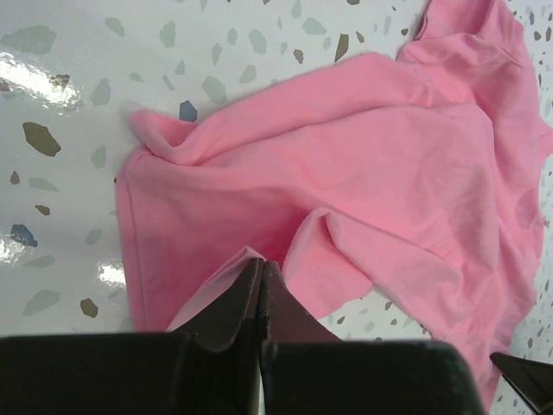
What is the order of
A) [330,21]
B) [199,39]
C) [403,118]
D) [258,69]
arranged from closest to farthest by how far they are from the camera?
[199,39] < [258,69] < [330,21] < [403,118]

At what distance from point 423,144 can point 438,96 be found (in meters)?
0.058

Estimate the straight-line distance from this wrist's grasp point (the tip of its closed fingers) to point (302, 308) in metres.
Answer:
0.059

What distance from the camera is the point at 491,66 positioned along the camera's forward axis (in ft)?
1.104

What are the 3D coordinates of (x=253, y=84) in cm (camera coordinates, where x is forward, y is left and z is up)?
(24.8, 2.1, 9.3)

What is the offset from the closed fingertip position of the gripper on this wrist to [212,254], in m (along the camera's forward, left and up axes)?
(0.091, 0.041, -0.007)

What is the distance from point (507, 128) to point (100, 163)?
1.380ft

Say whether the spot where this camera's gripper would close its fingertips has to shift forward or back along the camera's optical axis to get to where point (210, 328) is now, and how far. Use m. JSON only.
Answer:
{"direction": "back", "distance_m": 0.073}

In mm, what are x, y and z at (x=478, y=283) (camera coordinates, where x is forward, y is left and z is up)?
(411, -242, -90)

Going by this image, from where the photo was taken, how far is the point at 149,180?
8.09 inches

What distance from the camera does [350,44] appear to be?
28.8 cm

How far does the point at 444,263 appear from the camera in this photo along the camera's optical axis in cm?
36.9

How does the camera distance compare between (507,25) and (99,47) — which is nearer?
(99,47)

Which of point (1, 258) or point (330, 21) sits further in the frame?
point (330, 21)

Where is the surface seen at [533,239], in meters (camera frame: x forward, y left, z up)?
(0.477, -0.361, -0.042)

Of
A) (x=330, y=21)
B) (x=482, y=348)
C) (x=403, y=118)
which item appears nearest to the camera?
(x=330, y=21)

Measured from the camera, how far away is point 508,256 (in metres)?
0.442

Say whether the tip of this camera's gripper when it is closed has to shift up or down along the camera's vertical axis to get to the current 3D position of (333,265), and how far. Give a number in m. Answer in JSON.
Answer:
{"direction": "down", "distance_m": 0.023}

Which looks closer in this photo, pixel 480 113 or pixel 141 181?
pixel 141 181

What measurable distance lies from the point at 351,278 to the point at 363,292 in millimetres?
24

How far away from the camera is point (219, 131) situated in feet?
0.719

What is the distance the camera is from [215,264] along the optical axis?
241 mm

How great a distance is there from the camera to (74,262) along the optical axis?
0.204 meters

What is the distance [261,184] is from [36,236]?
13.7 cm

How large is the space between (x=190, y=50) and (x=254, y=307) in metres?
0.193

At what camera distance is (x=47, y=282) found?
0.198 metres

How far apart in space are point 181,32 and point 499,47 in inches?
11.73
